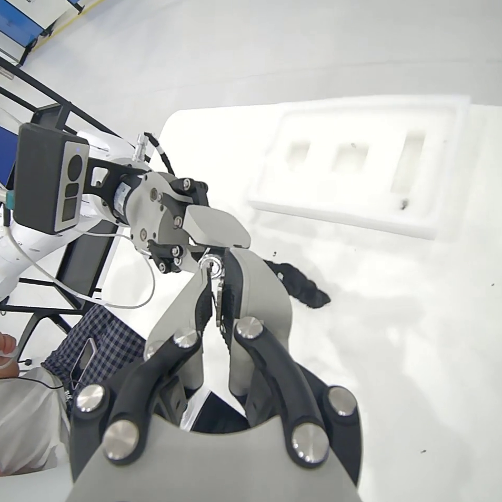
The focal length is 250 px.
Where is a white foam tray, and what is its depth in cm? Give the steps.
Location: (359, 173)
Edges: (275, 139), (444, 169)
Apparent size = √((444 - 275)² + (169 - 139)²) = 172 px
Physical size ≈ 27.8 cm
Distance from the camera = focal length · physical size / apparent size = 250 · 27.8 / 172 = 40.4 cm
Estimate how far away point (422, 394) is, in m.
0.318
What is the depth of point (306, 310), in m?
0.424
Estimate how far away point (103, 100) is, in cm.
217.7
